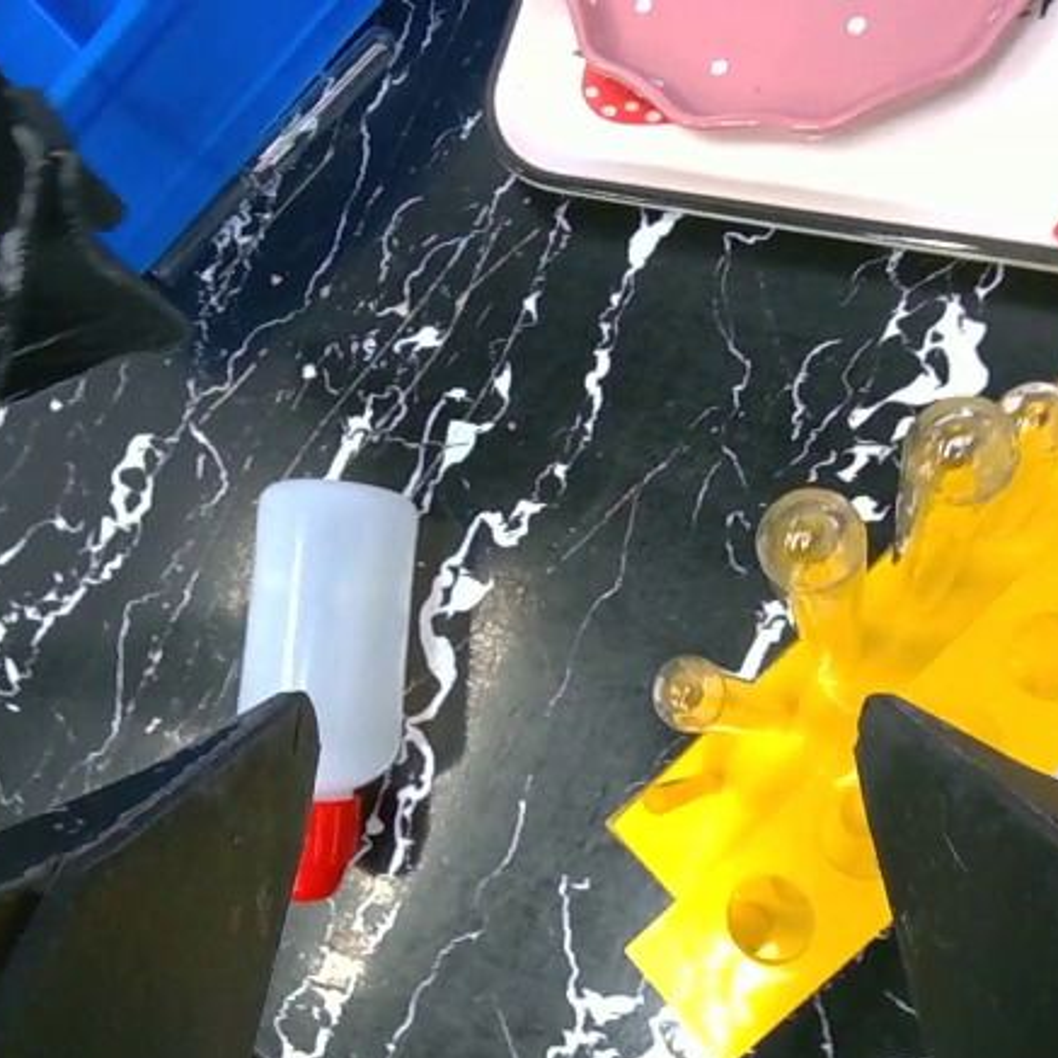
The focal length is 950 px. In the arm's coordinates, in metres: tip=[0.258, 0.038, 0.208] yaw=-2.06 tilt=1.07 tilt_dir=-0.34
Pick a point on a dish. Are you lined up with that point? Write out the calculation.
Dish: at (809, 66)
Going straight down, the gripper lands at: (730, 740)
Error right in the picture ≈ 0.038 m
Error up in the picture ≈ 0.247 m
Picture right, in the arm's axes = (cos(yaw), sin(yaw)) = (cos(-2.06), sin(-2.06)) = (-0.470, -0.883)
Picture up, in the arm's axes = (-sin(yaw), cos(yaw)) = (0.883, -0.470)
Move = error right × picture right + error up × picture up = 0.038 × (-0.470, -0.883) + 0.247 × (0.883, -0.470) = (0.200, -0.150) m
New position = tip + move = (0.258, 0.038) + (0.200, -0.150) = (0.458, -0.112) m
Length of the move = √(0.200² + (-0.150)²) = 0.250 m
Lined up (within 0.02 m)? 0.250 ≥ 0.02, so no
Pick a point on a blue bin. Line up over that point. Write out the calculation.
Blue bin: at (168, 90)
Going straight down, the gripper lands at: (730, 740)
Error right in the picture ≈ -0.215 m
Error up in the picture ≈ 0.264 m
Picture right, in the arm's axes = (cos(yaw), sin(yaw)) = (cos(-2.06), sin(-2.06)) = (-0.470, -0.883)
Picture up, in the arm's axes = (-sin(yaw), cos(yaw)) = (0.883, -0.470)
Move = error right × picture right + error up × picture up = -0.215 × (-0.470, -0.883) + 0.264 × (0.883, -0.470) = (0.334, 0.066) m
New position = tip + move = (0.258, 0.038) + (0.334, 0.066) = (0.592, 0.104) m
Length of the move = √(0.334² + 0.066²) = 0.340 m
Already lined up (within 0.02 m)? 0.340 ≥ 0.02, so no
